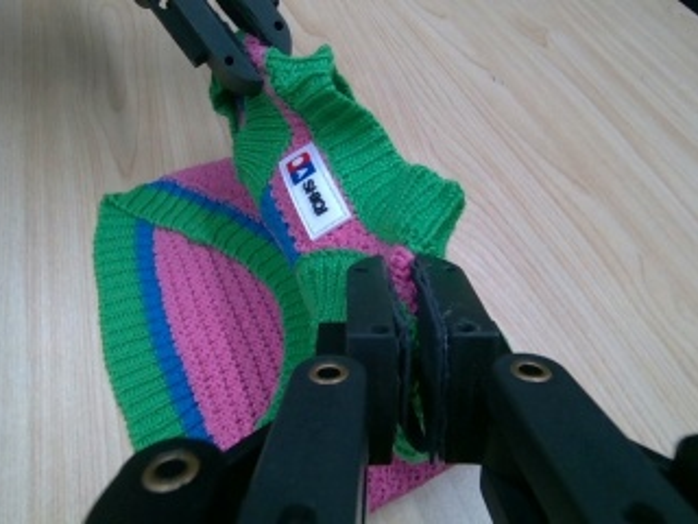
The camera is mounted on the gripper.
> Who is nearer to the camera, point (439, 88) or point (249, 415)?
point (249, 415)
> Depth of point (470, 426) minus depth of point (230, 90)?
approx. -9.1 cm
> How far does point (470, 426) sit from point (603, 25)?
approx. 41.1 cm
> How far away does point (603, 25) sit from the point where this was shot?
approx. 37.3 cm
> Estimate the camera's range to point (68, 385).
approx. 16.9 cm
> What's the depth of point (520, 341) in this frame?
approx. 20.2 cm
